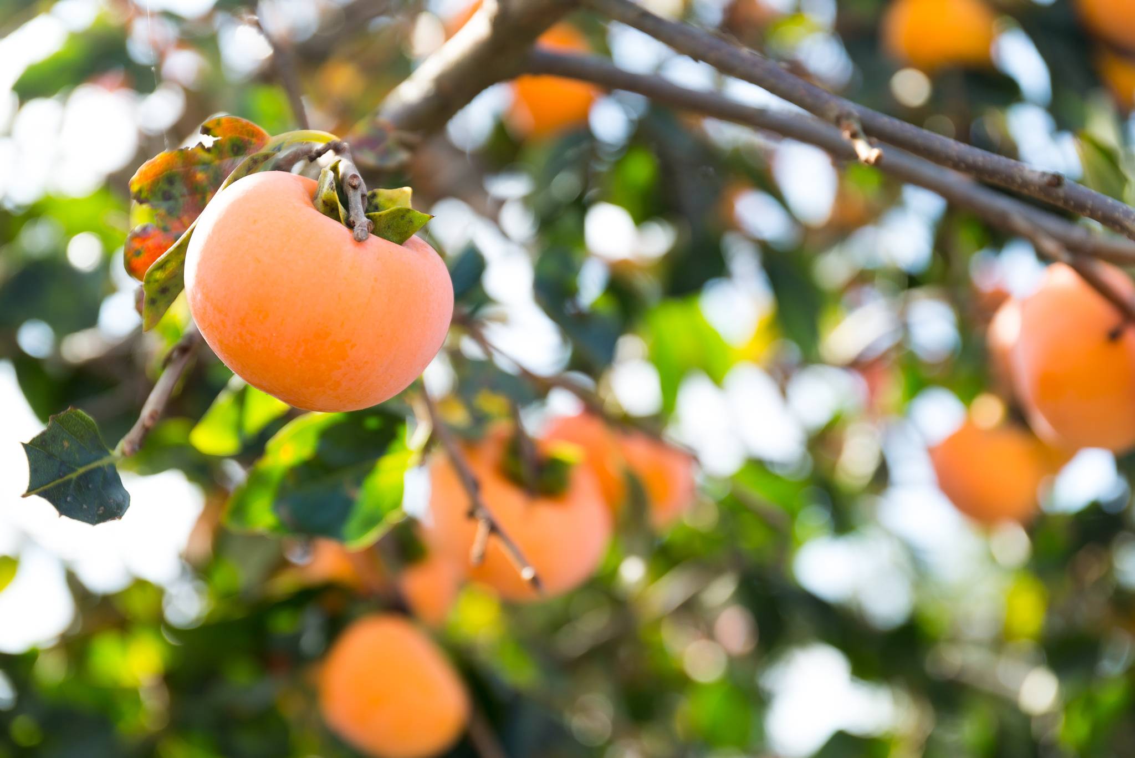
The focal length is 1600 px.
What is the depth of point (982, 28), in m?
0.81
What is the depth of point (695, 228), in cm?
84.8
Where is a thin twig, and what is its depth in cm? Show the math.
Position in the image: (477, 500)
Endpoints: (422, 391), (538, 591)
Span in pixels = sqrt((538 - 422)^2 + (591 - 391)^2) = 231 px
Actual span: about 7.2 cm
Distance from the camera = focal length * actual span / span in pixels = 1600 * 7.2 / 231 = 49.9 cm
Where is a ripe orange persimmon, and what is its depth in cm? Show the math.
Position in the image: (312, 296)
Endpoints: (194, 235), (430, 358)
Span in pixels = sqrt((430 - 194)^2 + (358 - 235)^2) = 266 px
Actual span: about 6.6 cm
Distance from the camera = focal length * actual span / span in pixels = 1600 * 6.6 / 266 = 39.7 cm
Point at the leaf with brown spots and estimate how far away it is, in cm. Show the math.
Position in the image: (174, 257)
Endpoints: (142, 327), (298, 130)
Span in pixels = sqrt((298 - 142)^2 + (327 - 130)^2) = 251 px
Actual span: about 6.7 cm
Distance from the camera = focal length * actual span / span in pixels = 1600 * 6.7 / 251 = 42.7 cm
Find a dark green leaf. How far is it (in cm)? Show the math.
Position in the image: (328, 478)
Endpoints: (226, 515), (408, 449)
Span in pixels = sqrt((408 - 226)^2 + (515 - 449)^2) = 194 px
Actual span: about 6.7 cm
Distance from the camera = focal length * actual span / span in pixels = 1600 * 6.7 / 194 = 55.3 cm
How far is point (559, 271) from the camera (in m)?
0.69
